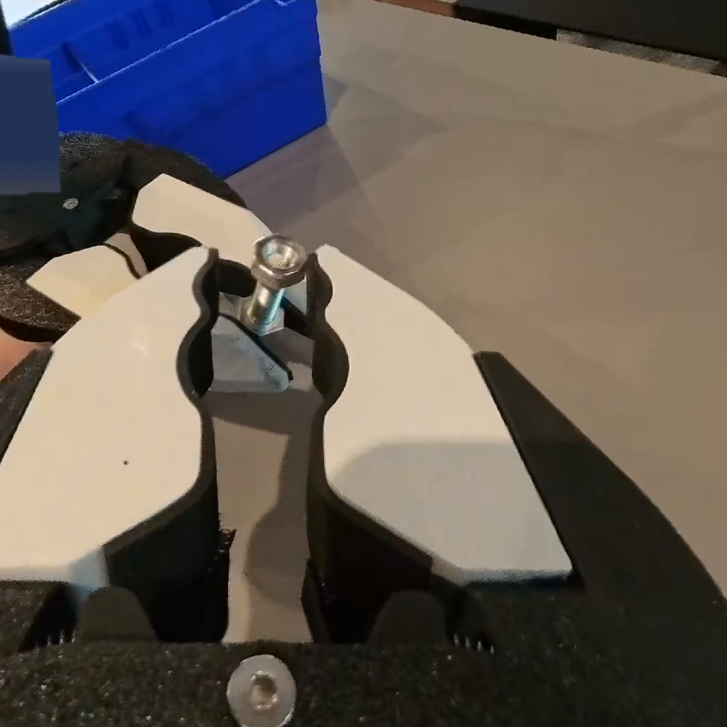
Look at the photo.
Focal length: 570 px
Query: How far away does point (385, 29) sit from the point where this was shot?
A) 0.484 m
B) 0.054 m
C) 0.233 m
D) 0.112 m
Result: A
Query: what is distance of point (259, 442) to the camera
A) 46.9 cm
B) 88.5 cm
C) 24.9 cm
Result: C
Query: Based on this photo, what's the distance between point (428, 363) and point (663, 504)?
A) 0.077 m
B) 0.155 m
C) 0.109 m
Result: B
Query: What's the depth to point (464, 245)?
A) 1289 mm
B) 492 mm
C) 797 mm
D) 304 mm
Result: D
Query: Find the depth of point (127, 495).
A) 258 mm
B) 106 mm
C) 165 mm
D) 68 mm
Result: D
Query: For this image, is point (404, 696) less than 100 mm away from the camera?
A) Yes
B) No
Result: A
